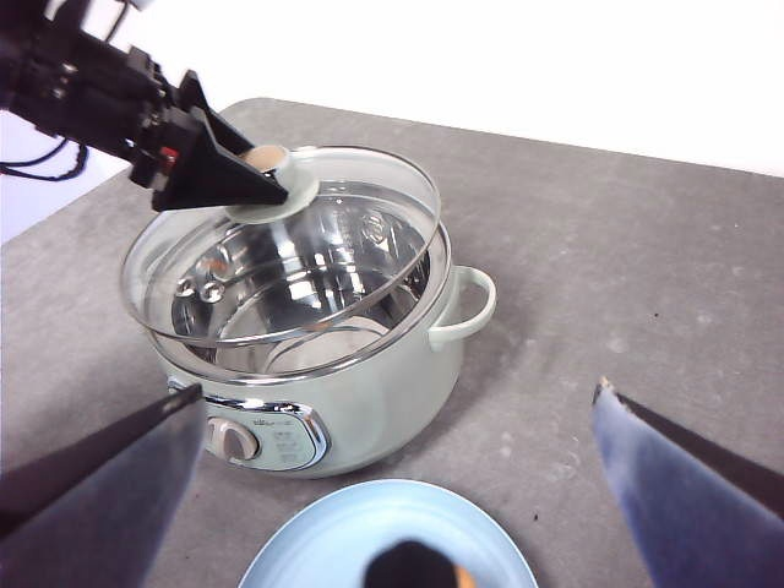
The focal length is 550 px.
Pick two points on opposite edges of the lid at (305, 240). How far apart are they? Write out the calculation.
Physical size ~ 24.3 cm
Edges: (140, 320), (431, 181)
Size in the image = sqrt((431 - 140)**2 + (320 - 181)**2) = 322 px
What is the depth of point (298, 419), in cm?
35.8
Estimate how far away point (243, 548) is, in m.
0.404
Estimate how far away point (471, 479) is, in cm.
42.4
